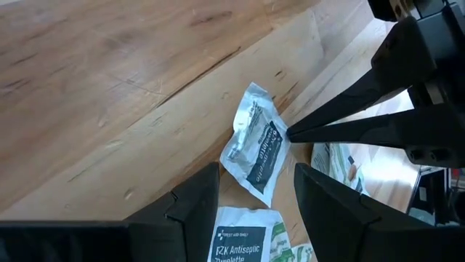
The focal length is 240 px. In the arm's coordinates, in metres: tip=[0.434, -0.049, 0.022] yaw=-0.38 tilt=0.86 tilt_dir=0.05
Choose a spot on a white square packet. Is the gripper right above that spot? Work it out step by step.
White square packet: at (256, 151)
Where the gripper would land: (237, 170)
Offset right in the picture ≈ 0.012 m
Offset up in the picture ≈ 0.009 m
Picture right, in the arm's axes = (cos(yaw), sin(yaw)) = (cos(-0.38), sin(-0.38)) = (0.929, -0.371)
Picture up, in the arm's axes = (-sin(yaw), cos(yaw)) = (0.371, 0.929)
Move = offset right · picture right + offset up · picture up = 0.012 · (0.929, -0.371) + 0.009 · (0.371, 0.929) = (0.014, 0.004) m
Target = tip + move = (0.434, -0.049) + (0.014, 0.004) = (0.448, -0.045) m
Distance to move = √(0.014² + 0.004²) = 0.015 m
Lined up (within 0.02 m)? 0.015 < 0.02, so yes
